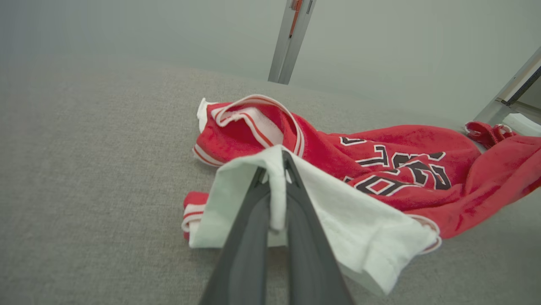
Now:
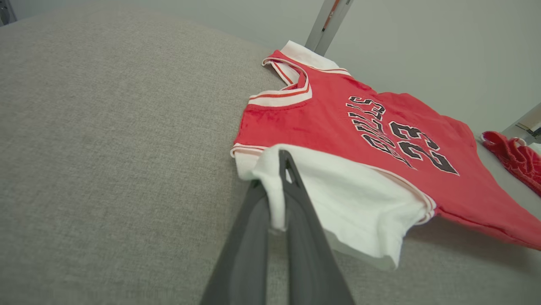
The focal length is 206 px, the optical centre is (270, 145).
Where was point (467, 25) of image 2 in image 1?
[428, 17]
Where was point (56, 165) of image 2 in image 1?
out of view
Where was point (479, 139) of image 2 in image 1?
[463, 130]
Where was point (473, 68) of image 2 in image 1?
[441, 57]
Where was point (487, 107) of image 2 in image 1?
[461, 92]
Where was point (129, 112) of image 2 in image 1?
[51, 205]
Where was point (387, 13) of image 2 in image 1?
[348, 17]
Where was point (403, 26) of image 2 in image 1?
[366, 28]
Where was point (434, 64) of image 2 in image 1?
[403, 59]
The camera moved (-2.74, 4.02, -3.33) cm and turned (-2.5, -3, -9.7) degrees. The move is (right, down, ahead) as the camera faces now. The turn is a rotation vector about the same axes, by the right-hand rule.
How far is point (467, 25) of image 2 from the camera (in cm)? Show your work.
Match in image 1: (428, 17)
Lens distortion: too large to triangulate
Depth ≈ 61.7 cm
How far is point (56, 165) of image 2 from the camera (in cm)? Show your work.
Match in image 1: out of view, so can't triangulate
Depth ≈ 13.6 cm
